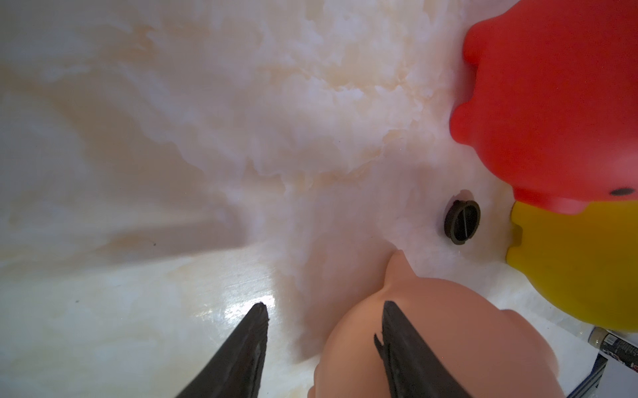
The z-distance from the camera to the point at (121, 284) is 9.5 centimeters.
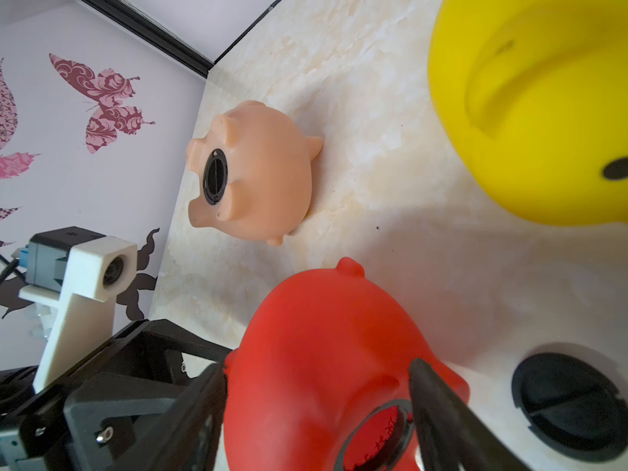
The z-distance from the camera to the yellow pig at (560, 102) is 6.9 centimeters.
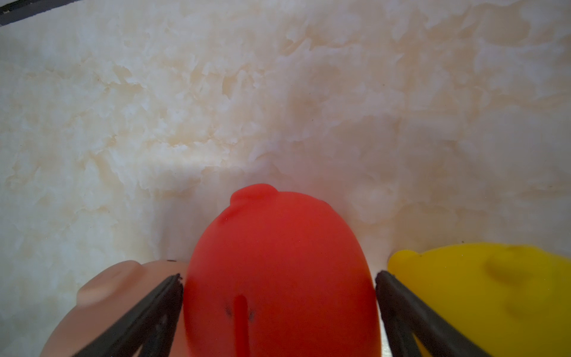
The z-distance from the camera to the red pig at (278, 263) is 8.0 centimeters.
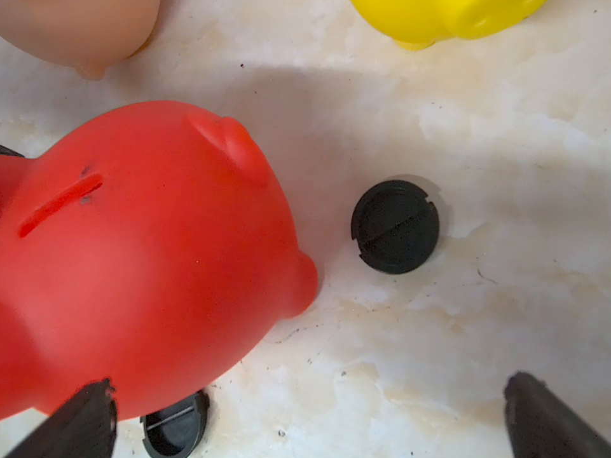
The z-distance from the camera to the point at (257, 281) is 14.6 centimeters.
